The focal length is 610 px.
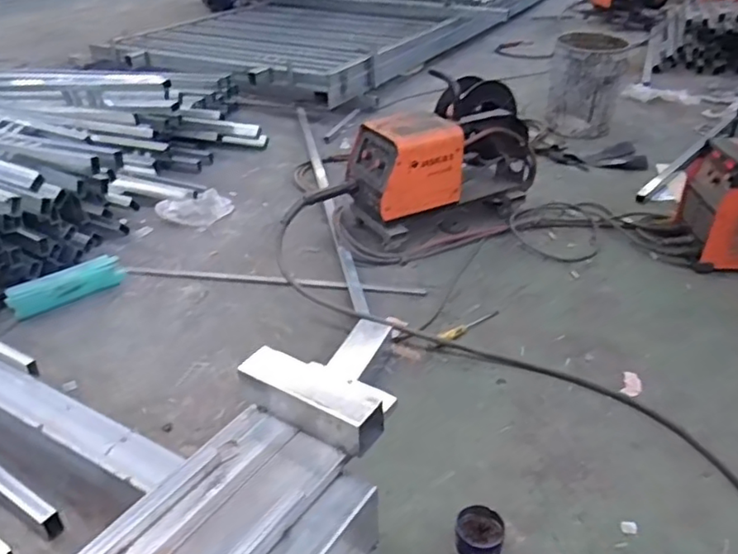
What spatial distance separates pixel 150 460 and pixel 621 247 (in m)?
1.31

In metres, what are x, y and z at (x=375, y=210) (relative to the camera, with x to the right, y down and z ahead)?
(0.018, -0.178, 1.634)

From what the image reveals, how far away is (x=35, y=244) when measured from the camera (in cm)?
152.4

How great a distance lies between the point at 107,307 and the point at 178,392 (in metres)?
0.41

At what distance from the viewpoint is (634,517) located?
102.9 centimetres

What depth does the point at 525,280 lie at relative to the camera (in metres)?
1.55

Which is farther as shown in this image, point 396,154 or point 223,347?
point 396,154

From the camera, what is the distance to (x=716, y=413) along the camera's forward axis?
1.22m

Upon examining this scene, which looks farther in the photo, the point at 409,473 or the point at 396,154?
the point at 396,154

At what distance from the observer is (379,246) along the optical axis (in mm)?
1670

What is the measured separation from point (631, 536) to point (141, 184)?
1.64 metres

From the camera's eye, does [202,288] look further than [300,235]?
No

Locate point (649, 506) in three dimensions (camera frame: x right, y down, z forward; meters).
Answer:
(0.479, 0.391, 1.036)

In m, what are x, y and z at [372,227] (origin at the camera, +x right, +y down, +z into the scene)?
(0.009, -0.138, 1.713)

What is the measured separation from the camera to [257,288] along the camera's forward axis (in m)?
1.55

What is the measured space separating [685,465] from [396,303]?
0.72 m

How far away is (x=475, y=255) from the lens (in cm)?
168.0

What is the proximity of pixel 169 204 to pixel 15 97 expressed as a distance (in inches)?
33.37

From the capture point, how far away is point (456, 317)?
145.5cm

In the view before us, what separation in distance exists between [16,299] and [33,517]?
631 millimetres

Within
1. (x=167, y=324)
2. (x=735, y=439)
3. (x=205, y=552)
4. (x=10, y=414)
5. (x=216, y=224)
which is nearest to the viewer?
(x=205, y=552)

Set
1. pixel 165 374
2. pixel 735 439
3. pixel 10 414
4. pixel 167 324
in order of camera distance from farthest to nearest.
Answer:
pixel 167 324, pixel 165 374, pixel 735 439, pixel 10 414

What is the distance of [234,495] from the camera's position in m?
0.74
